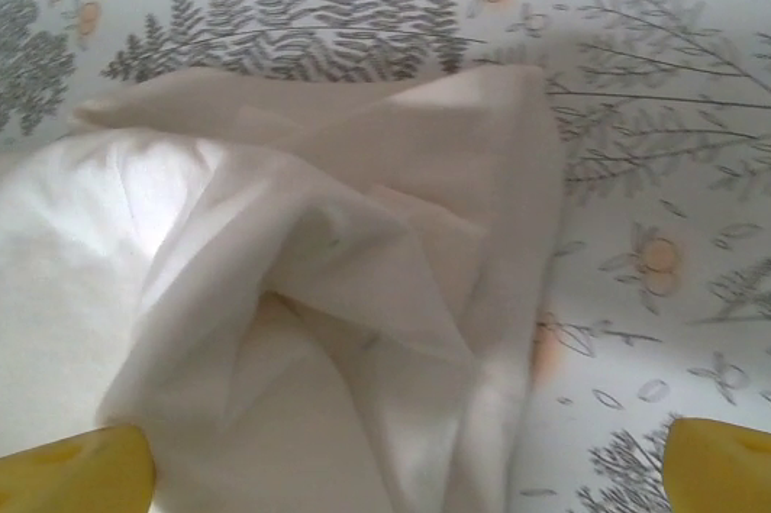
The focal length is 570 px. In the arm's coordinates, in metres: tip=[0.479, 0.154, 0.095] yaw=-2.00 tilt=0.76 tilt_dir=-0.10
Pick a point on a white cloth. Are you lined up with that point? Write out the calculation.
White cloth: at (283, 277)
Going straight down, the gripper lands at: (479, 426)
Gap right in the image ≈ -0.035 m
Gap up in the image ≈ 0.035 m
Image right, in the arm's axes = (cos(yaw), sin(yaw)) = (cos(-2.00), sin(-2.00)) = (-0.416, -0.909)
Image up, in the arm's axes = (-sin(yaw), cos(yaw)) = (0.909, -0.416)
Move = gap right × image right + gap up × image up = -0.035 × (-0.416, -0.909) + 0.035 × (0.909, -0.416) = (0.046, 0.017) m
New position = tip + move = (0.479, 0.154) + (0.046, 0.017) = (0.525, 0.171) m
Length of the move = √(0.046² + 0.017²) = 0.049 m
Lined up (within 0.02 m)? 0.049 ≥ 0.02, so no
